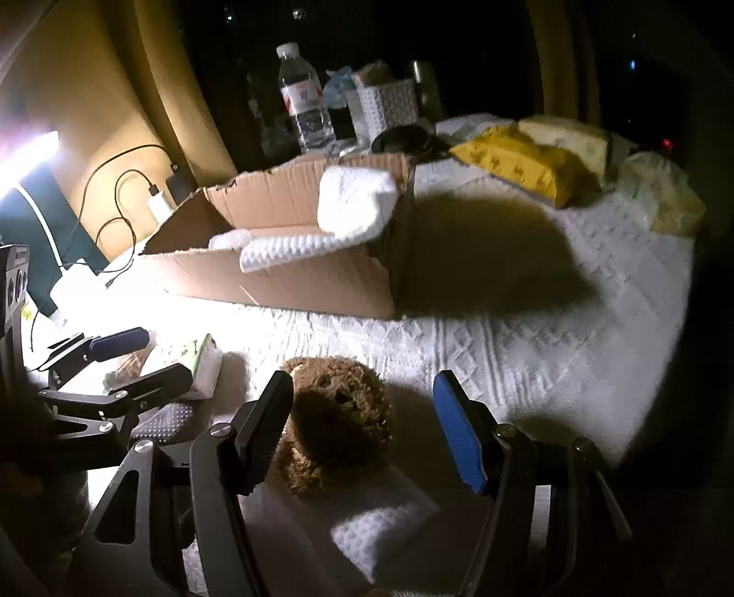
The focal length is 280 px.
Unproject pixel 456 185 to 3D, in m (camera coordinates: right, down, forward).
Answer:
(0.106, -0.131, 0.294)

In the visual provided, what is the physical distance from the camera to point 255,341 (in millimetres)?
197

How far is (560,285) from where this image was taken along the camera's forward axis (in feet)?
0.56

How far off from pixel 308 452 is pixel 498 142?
329 millimetres

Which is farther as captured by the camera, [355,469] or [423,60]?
[423,60]

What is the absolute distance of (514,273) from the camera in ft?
0.62

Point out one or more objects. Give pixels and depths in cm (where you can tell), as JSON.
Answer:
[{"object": "white towel", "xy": [353, 202]}, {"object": "open cardboard box", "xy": [275, 280], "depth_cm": 17.7}, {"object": "folded white cloth", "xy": [381, 537], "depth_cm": 9.7}, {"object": "brown plush toy", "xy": [340, 413], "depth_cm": 11.1}, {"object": "bright lamp", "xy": [28, 156]}]

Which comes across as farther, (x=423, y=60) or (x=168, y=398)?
(x=423, y=60)

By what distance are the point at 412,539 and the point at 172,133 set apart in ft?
1.78

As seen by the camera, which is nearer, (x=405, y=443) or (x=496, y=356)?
(x=405, y=443)

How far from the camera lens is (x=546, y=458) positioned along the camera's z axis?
2.45 inches

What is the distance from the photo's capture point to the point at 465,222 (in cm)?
24.2

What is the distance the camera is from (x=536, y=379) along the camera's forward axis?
0.13 metres

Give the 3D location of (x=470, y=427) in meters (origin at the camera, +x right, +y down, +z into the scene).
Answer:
(0.033, 0.040, 0.077)

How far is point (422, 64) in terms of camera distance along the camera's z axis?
0.38 m

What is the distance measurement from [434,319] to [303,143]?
372 mm

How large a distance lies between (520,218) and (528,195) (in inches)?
2.11

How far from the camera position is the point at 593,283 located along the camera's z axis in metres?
0.17
